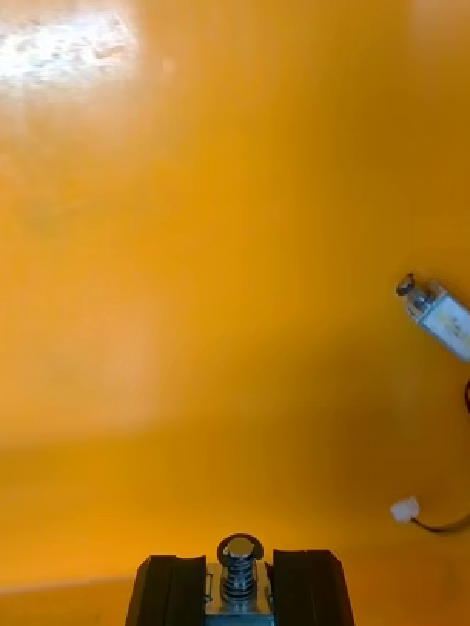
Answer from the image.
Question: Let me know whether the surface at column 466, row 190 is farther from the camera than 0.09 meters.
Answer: Yes.

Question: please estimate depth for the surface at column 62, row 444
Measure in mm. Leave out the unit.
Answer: 174

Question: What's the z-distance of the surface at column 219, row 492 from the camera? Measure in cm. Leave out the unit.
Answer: 18.2

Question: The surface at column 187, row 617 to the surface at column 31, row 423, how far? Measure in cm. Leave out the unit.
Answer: 9.6

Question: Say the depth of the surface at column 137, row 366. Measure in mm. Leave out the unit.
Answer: 165

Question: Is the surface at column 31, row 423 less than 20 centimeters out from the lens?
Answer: Yes.

